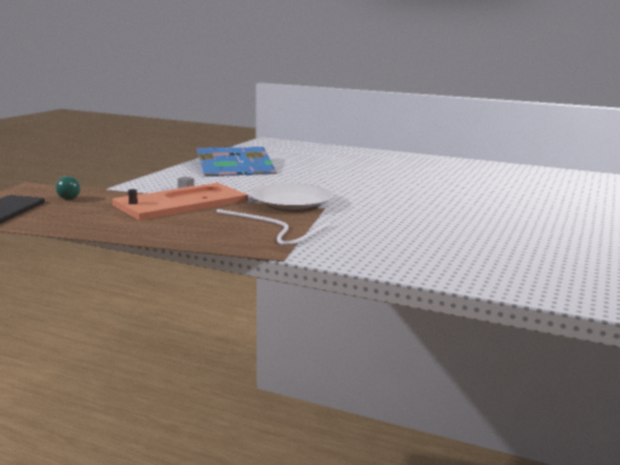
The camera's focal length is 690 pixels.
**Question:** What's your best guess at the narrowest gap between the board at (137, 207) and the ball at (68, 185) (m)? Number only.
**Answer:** 0.066

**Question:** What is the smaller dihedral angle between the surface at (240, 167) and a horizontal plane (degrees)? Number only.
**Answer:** 11

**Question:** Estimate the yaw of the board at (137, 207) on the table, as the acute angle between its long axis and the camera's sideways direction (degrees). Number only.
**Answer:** 38

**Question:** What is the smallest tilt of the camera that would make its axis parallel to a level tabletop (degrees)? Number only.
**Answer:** 18

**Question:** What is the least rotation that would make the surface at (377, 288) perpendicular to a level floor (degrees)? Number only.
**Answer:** 0

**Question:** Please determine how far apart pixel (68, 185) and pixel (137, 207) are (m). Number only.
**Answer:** 0.142

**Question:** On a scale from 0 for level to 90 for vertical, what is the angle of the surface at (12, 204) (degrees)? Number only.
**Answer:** 0

